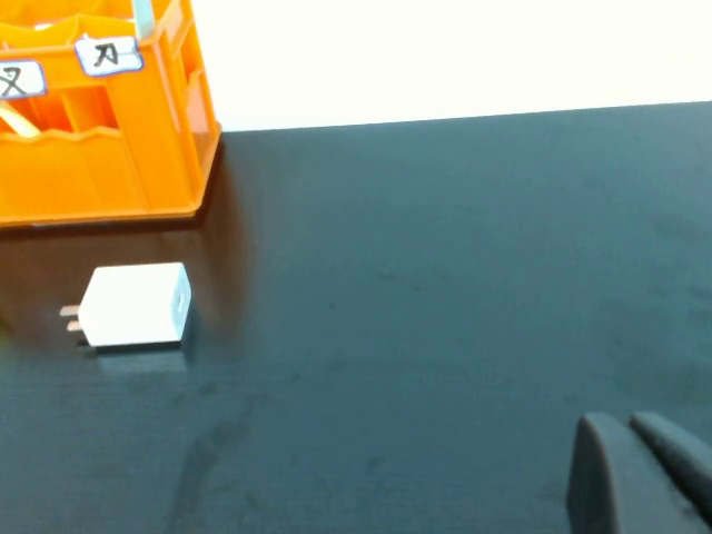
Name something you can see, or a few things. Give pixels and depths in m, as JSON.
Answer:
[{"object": "white charger", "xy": [134, 306], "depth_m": 0.404}]

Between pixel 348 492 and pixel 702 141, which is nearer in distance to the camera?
pixel 348 492

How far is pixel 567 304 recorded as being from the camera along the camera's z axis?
0.428m

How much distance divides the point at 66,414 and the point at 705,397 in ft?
1.151

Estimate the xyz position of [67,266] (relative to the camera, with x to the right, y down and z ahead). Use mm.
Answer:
(-204, -11, 484)

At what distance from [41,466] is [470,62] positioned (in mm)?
465

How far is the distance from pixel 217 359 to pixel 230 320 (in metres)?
0.034

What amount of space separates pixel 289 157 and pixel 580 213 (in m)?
0.245

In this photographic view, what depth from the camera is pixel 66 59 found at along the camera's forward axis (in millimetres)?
435

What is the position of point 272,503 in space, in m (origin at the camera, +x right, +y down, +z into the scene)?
(-0.040, 0.108, 0.329)

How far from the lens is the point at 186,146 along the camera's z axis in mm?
502

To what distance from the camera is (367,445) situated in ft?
1.156

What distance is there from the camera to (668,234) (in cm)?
47.7

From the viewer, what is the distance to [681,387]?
37.5cm

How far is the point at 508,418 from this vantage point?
36.2 cm

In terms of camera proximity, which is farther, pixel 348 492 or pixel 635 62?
pixel 635 62

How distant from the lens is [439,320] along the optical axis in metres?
0.421

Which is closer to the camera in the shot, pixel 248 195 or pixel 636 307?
pixel 636 307
